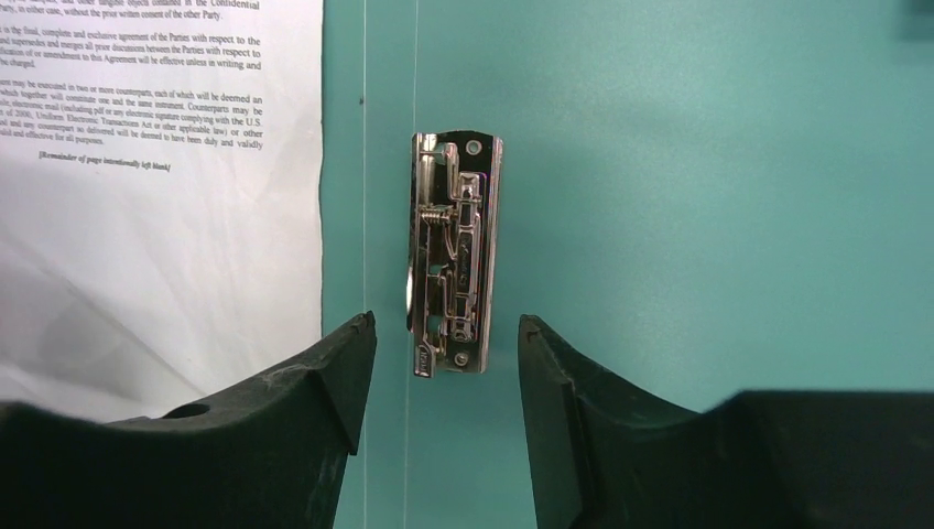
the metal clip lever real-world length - 96 millimetres
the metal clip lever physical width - 33 millimetres
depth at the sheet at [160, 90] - 196 millimetres
